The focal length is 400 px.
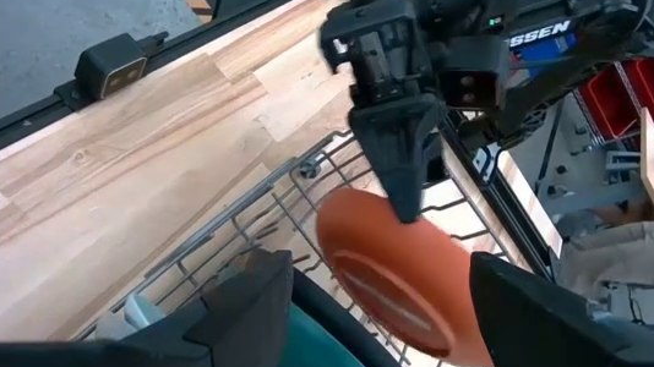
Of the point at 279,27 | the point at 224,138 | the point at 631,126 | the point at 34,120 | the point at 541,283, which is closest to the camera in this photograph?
the point at 541,283

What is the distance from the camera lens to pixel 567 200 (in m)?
2.519

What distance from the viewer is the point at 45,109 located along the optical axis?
0.344m

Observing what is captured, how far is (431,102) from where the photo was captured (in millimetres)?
258

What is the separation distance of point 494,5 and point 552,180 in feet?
10.072

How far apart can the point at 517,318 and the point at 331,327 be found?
131mm

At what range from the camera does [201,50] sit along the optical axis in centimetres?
45.2

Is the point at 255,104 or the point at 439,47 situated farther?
the point at 255,104

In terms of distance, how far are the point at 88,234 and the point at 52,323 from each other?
72 millimetres

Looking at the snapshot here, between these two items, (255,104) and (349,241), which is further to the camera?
(255,104)

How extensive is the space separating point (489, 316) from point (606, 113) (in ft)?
12.632

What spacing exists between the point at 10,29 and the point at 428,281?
4.304ft

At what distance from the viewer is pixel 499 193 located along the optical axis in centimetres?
76.0

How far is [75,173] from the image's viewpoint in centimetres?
34.1

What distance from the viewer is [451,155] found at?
709 mm

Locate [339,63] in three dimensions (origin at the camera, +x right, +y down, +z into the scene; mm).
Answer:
(8, -76, 250)

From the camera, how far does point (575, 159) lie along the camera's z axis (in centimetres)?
329.6

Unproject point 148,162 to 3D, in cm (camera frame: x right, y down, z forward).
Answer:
(-16.8, -2.0, 38.0)

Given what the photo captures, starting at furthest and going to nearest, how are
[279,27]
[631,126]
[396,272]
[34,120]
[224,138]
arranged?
[631,126] → [279,27] → [224,138] → [34,120] → [396,272]

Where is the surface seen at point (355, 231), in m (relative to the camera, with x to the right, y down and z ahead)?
(0.020, 0.033, 0.272)

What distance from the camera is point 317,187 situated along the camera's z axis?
49.9cm

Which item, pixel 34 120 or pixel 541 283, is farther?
pixel 34 120

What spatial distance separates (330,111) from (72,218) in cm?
33.3
